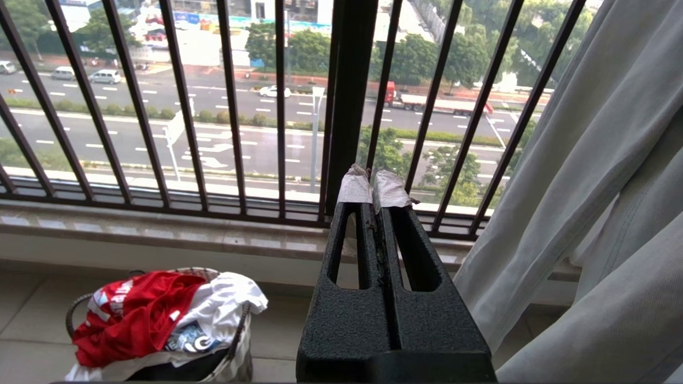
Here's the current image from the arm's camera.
The depth at the point at x=580, y=25 is 0.856m.
Between the point at x=181, y=349 and the point at x=174, y=360, the distance is 0.027m.
The distance from the camera to the point at x=196, y=296 is 0.859m.
From the lens, the point at x=504, y=169 is about 1.142m away.
In camera coordinates, the point at x=581, y=22 has a depth of 0.854m.
The point at x=188, y=322 appears at a camera distance of 0.808m.
Relative to the camera, the point at x=174, y=360 sits at a depth of 0.757m.
The range from the camera to the point at x=181, y=349 is 0.761m.
